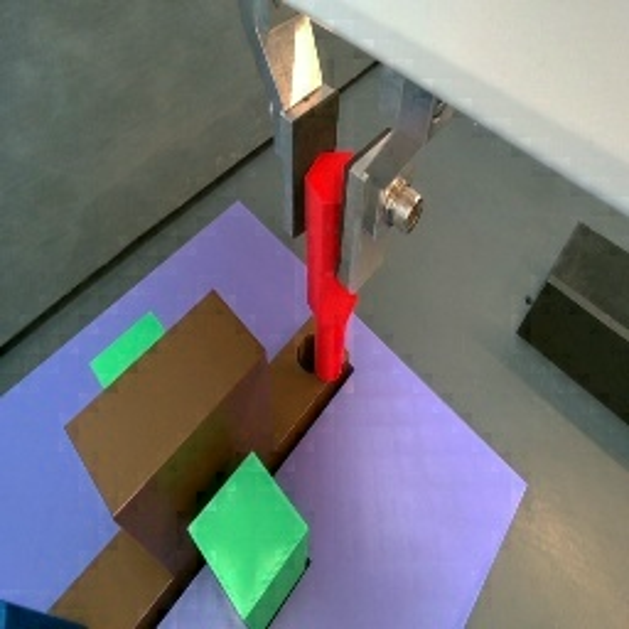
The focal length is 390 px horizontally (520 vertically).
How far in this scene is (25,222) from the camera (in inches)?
11.34

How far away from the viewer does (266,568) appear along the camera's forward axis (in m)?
0.13

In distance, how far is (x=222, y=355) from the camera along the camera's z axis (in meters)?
0.13

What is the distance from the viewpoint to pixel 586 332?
26.5 centimetres

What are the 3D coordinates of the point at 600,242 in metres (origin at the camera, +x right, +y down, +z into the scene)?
(0.237, -0.045, 0.307)

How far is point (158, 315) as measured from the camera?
0.777 ft

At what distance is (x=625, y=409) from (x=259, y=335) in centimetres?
26.0

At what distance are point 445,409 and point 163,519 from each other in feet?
0.50

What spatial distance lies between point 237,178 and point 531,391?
0.29 m

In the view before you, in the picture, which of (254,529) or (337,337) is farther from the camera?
(337,337)

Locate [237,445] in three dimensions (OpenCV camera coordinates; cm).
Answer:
(-2.8, 3.8, 15.2)

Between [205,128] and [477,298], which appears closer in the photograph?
[477,298]

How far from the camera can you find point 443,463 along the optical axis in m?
0.20

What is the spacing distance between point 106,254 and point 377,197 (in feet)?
0.92

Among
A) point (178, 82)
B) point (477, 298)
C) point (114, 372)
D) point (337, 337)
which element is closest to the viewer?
point (114, 372)

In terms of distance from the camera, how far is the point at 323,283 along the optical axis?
154 mm

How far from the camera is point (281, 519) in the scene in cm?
13.4

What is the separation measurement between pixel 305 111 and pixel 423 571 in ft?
0.52

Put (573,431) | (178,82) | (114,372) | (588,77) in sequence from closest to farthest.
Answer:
(588,77), (114,372), (573,431), (178,82)

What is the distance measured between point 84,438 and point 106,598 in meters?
0.07

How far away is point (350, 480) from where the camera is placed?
19.6 centimetres

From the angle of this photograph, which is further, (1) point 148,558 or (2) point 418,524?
(2) point 418,524

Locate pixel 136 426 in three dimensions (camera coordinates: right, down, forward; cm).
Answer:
(-5.4, 2.6, 12.1)
